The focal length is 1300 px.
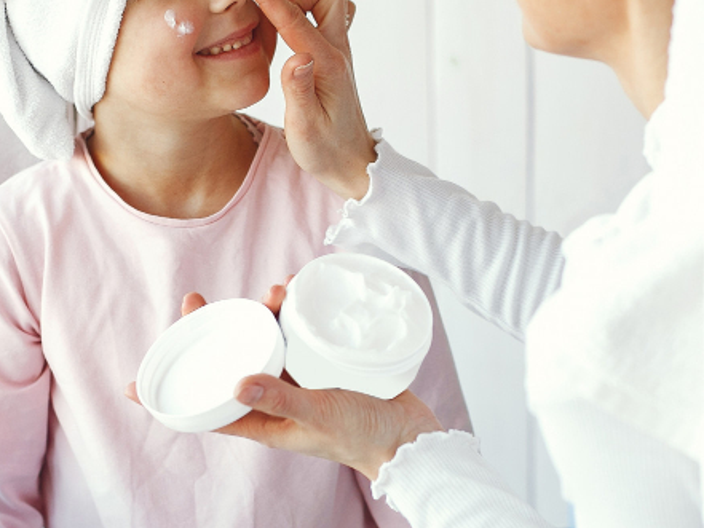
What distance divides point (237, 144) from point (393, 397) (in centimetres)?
48

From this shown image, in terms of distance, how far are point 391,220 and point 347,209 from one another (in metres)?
0.04

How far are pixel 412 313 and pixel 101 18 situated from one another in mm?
454

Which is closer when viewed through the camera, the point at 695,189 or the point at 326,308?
the point at 695,189

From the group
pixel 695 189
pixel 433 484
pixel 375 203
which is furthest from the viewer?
pixel 375 203

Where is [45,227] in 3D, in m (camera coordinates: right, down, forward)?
(-0.31, -0.04, 1.29)

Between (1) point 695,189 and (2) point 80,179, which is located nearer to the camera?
(1) point 695,189

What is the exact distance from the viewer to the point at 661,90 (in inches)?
33.0

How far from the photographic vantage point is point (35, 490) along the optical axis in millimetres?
1340

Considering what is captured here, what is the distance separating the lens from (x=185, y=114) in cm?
124

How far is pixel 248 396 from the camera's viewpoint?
881 millimetres

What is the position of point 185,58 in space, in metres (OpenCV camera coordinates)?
(-0.16, -0.19, 1.22)

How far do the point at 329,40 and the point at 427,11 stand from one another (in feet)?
2.13

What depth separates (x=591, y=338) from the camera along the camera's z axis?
0.66 m

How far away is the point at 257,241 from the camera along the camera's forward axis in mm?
1315

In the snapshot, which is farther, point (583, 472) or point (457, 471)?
point (457, 471)

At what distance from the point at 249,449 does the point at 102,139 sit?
35 cm

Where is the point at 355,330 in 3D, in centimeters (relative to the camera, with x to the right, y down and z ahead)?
(0, 5, 96)

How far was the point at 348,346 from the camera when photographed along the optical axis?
0.95 metres

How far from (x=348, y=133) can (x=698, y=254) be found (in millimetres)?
602

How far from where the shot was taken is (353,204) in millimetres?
1187

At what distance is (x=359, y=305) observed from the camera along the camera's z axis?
38.7 inches

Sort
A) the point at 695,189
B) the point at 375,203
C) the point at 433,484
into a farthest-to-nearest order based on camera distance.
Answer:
the point at 375,203
the point at 433,484
the point at 695,189
